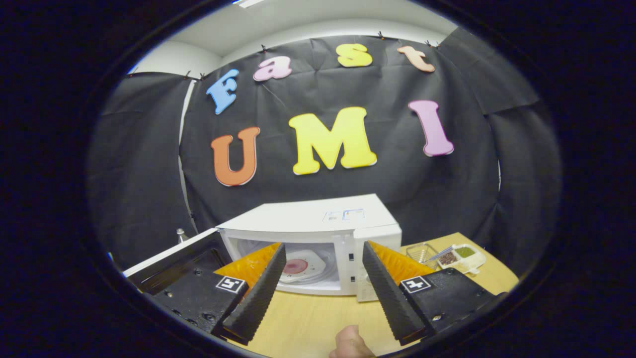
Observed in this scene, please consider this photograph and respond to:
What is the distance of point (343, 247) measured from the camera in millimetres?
291

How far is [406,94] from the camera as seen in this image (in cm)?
54.5

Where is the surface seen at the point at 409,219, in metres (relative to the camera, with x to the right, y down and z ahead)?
(0.379, 0.174, 0.582)

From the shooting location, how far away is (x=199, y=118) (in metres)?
0.631

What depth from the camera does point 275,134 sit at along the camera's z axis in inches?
26.53

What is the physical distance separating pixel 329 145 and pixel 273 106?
1.202 feet

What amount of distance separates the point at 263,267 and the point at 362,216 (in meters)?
0.278

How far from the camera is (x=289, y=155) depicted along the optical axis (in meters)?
0.668

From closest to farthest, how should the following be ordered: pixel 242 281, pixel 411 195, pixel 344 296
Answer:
1. pixel 242 281
2. pixel 344 296
3. pixel 411 195

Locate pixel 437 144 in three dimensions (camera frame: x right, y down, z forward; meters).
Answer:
(0.507, -0.184, 0.529)

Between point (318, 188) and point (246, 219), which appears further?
point (318, 188)

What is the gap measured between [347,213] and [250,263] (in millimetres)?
309

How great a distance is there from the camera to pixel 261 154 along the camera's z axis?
0.679 m

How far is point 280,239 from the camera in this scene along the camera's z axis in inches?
12.05

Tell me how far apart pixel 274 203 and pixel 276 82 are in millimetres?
696

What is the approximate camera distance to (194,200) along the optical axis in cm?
64.3

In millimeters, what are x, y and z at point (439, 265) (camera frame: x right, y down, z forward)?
(379, 294, 324)

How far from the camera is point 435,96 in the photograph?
499mm

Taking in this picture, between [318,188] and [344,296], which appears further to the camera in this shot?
[318,188]

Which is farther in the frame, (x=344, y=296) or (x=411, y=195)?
(x=411, y=195)

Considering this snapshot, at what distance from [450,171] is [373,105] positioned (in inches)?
18.75

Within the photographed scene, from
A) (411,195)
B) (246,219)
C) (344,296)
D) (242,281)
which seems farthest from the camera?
(411,195)

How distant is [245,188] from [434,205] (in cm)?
85.6
